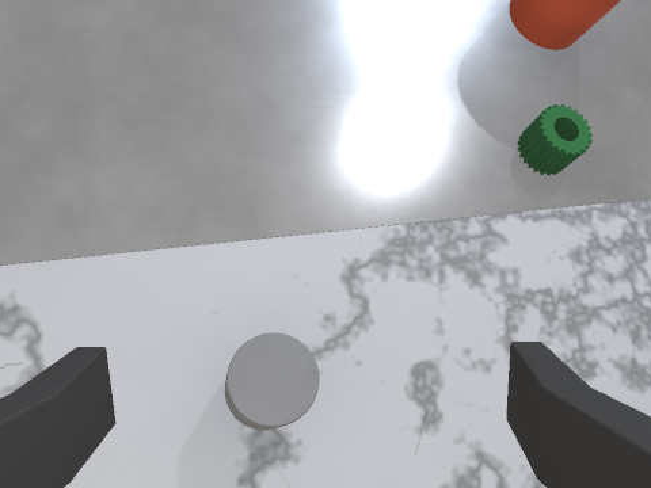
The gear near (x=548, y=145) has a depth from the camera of 0.274m.
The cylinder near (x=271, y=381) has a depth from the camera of 0.195m.
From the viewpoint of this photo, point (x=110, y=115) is 0.256m away.
